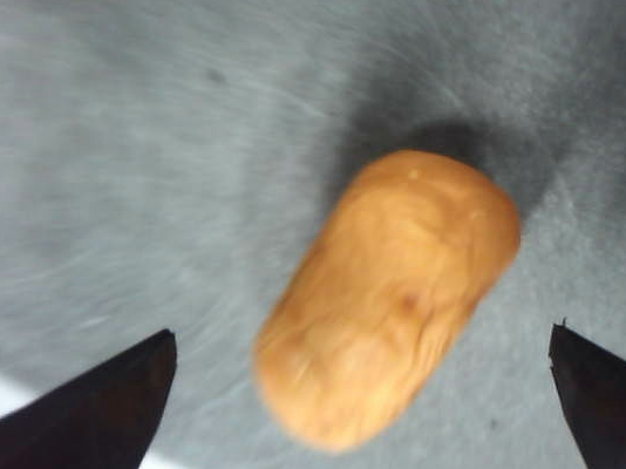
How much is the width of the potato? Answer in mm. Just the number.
44
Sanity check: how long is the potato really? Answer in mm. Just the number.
80
